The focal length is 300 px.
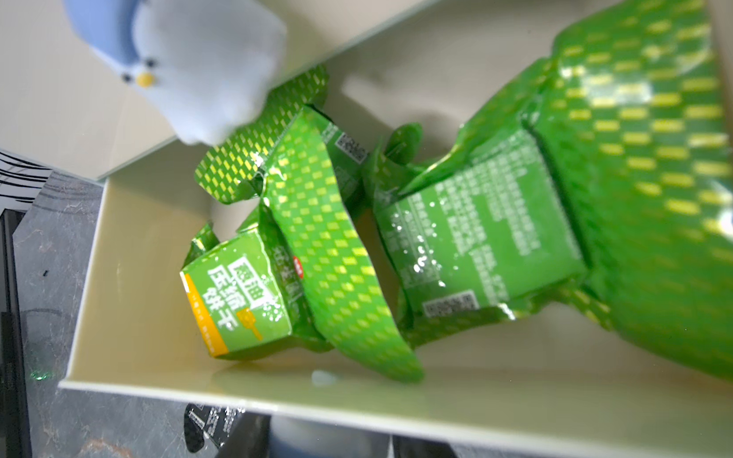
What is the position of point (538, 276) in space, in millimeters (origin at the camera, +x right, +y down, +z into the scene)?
(38, 10, 72)

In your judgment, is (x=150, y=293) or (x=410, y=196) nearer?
(x=410, y=196)

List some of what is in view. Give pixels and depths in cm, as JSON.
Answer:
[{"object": "open drawer", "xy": [136, 304], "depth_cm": 10.1}, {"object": "plush bird", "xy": [194, 47], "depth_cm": 4.2}, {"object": "green packets", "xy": [484, 241], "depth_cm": 7.3}]

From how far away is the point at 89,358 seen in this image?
0.088 m

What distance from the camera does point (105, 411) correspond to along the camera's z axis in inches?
8.86

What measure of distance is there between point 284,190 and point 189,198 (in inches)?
3.00

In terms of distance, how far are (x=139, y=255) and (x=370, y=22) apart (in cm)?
11.0

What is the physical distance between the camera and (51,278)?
1.044ft

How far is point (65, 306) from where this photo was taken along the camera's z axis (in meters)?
0.289

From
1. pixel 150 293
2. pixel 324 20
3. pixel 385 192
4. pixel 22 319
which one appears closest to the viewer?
pixel 324 20

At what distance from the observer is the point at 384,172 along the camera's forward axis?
8.4 centimetres

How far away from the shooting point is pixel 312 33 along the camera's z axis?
0.202 feet

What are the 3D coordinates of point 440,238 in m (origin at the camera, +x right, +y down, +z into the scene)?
(0.017, 0.002, 0.074)

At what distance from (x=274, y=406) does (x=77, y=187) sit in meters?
0.470

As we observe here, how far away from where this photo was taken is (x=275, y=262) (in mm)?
80

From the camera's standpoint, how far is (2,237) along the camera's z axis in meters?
0.409

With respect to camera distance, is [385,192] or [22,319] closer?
[385,192]

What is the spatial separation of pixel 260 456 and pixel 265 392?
12 millimetres
